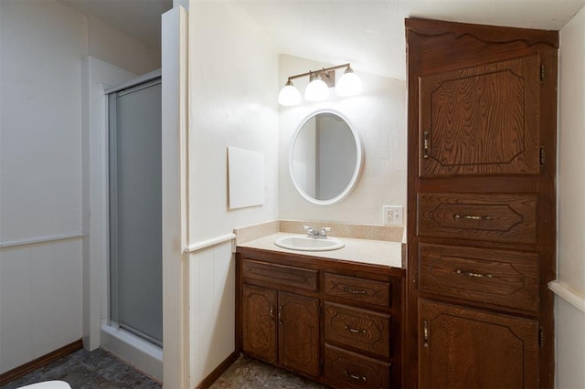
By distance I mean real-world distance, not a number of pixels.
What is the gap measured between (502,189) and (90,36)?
269 cm

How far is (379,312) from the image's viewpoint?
1.32 meters

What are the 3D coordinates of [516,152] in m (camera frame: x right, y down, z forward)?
(0.84, -0.16, 1.00)

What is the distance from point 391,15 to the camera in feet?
3.88

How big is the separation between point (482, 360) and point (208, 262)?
134 centimetres

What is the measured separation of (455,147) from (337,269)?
0.80m

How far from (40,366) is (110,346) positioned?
1.20 feet

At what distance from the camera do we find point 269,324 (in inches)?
63.8

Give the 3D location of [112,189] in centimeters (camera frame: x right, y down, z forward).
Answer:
(-131, -4, 195)

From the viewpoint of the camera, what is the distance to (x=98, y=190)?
6.27 ft

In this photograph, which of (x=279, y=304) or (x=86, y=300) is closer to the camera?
(x=279, y=304)

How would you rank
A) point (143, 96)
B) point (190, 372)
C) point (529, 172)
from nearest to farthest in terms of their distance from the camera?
point (529, 172)
point (190, 372)
point (143, 96)

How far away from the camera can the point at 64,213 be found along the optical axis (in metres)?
1.83

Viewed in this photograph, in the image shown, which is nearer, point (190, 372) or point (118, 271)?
point (190, 372)

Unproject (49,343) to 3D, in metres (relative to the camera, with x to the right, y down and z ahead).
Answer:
(-1.59, 0.98, 1.75)

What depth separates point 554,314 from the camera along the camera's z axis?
3.26 ft

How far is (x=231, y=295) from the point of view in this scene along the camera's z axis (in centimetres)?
171

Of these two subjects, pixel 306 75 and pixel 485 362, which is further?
pixel 306 75

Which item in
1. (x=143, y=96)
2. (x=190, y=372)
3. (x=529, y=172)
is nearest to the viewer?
(x=529, y=172)

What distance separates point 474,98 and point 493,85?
0.23ft

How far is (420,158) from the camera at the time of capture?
1159 millimetres

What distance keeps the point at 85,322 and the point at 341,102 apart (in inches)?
95.5

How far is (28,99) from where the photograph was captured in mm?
1653
